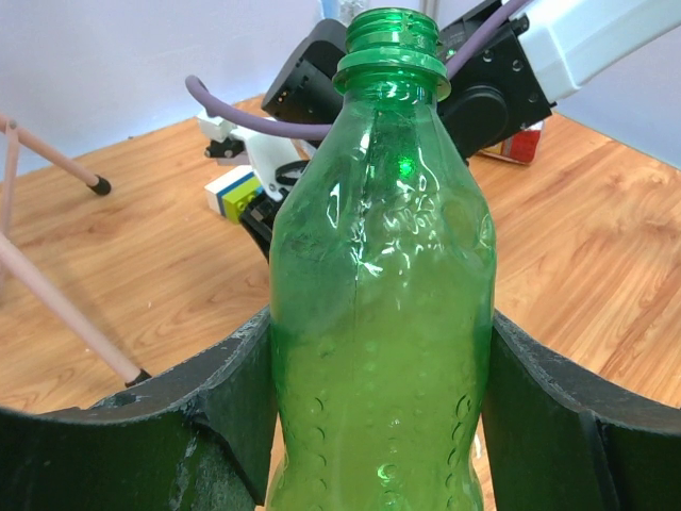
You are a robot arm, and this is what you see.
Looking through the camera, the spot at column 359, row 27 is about 11.5 cm away.
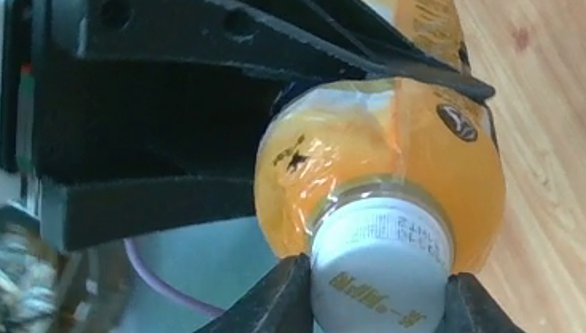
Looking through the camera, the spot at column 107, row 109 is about 19.2 cm away.
